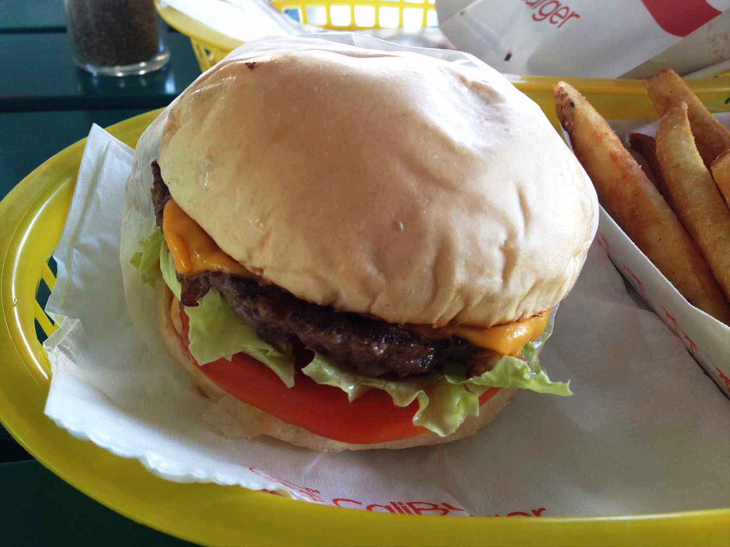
* **the beef patty distance from lens:** 22.2cm
* **the melted cheddar cheese slice at (211, 257) z-depth:** 22.6cm
* **the beef patty at (318, 321) to the burger top bun at (383, 184) dist:** 3.5cm
* **the burger bottom bun at (283, 430) camera distance:** 24.7cm
* **the burger top bun at (383, 184) range from camera:** 21.4cm
* **the red tomato slice at (314, 401) depth value:** 23.6cm
* **depth to the point at (210, 188):** 22.4cm
* **Distance (the burger bottom bun at (283, 430), the red tomato slice at (314, 401)):** 1.7cm
